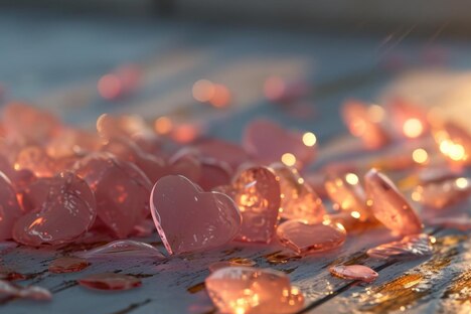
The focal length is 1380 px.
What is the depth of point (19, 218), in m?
0.348
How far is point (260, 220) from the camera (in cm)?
34.9
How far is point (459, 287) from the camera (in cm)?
31.8
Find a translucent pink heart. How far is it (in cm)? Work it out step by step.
Position in the image: (253, 293)
Edge pixels: (205, 285), (303, 300)
Apparent size = √((303 − 205)² + (300 − 285)²) = 99 px
Real size ≈ 2.2 cm
Distance = focal length × real size ÷ apparent size = 1380 × 2.2 ÷ 99 = 30.7 cm
